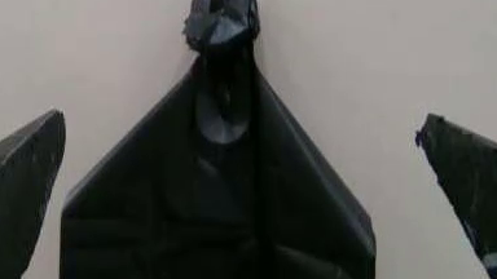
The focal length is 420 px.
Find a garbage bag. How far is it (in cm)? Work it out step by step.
Location: (219, 246)
Opposite edges: (82, 182), (346, 186)
Apparent size = √((346 − 82)² + (186 − 182)²) = 264 px
True size ≈ 24.2 cm
Depth = focal length × true size / apparent size = 420 × 24.2 / 264 = 38.5 cm
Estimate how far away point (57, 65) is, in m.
0.494
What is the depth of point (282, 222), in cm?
36.0
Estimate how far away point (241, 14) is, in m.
0.368
